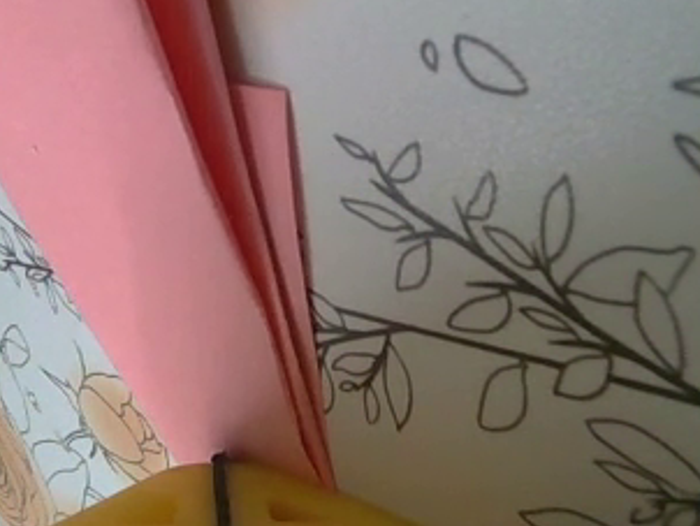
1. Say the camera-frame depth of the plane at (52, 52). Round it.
approx. 3 in
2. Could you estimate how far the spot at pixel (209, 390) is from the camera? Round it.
approx. 3 in
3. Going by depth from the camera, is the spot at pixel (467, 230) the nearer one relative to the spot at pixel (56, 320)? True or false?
true
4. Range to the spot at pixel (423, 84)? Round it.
approx. 2 in
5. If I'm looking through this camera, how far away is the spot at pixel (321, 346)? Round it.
approx. 3 in
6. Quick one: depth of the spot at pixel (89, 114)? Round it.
approx. 3 in
